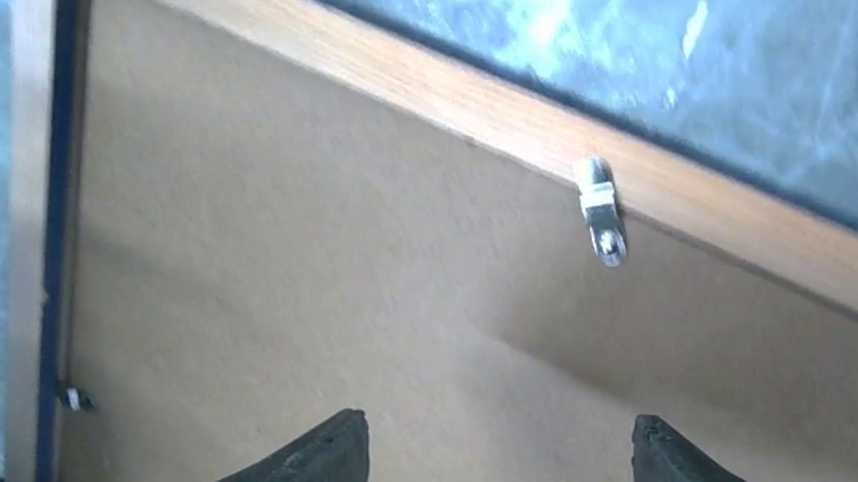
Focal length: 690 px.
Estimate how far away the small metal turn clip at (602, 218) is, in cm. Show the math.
Real span ≈ 2.6 cm
Opposite edges: (588, 158), (613, 265)
Span in the image = sqrt((613 - 588)^2 + (265 - 158)^2) = 110 px
Distance = focal length * real span / span in the image = 690 * 2.6 / 110 = 16.3 cm
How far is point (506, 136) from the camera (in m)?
0.159
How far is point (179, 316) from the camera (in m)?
0.222
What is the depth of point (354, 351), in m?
0.203
